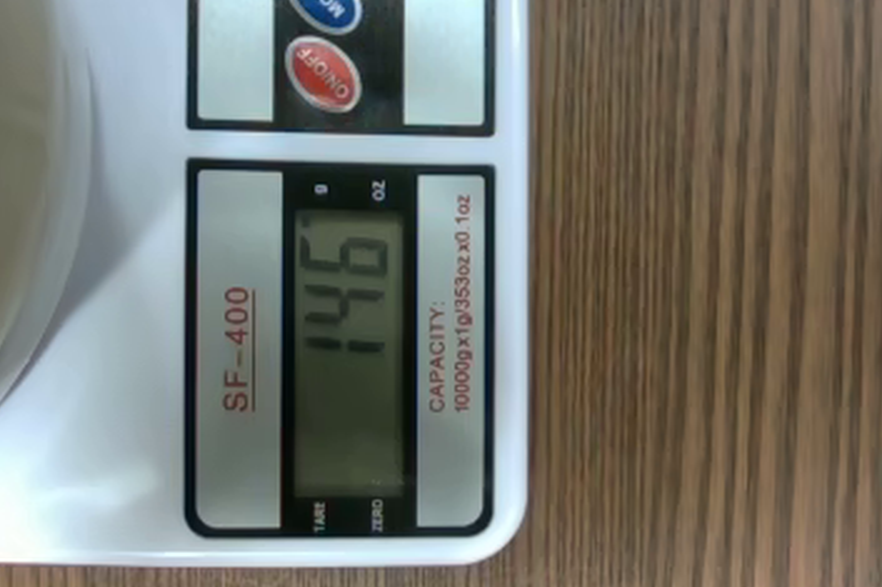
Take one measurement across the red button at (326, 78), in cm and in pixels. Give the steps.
Real size ≈ 1.6 cm
Endpoints: (292, 44), (354, 106)
Apparent size = √((354 − 292)² + (106 − 44)²) = 88 px
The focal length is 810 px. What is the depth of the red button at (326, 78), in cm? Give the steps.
Distance from the camera = focal length × real size / apparent size = 810 × 1.6 / 88 = 14.7 cm
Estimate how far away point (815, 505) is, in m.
0.16
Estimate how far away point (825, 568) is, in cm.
16.4
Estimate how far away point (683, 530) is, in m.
0.17
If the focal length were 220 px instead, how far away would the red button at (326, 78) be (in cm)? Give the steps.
Distance from the camera = focal length × real size / apparent size = 220 × 1.6 / 88 = 4.0 cm
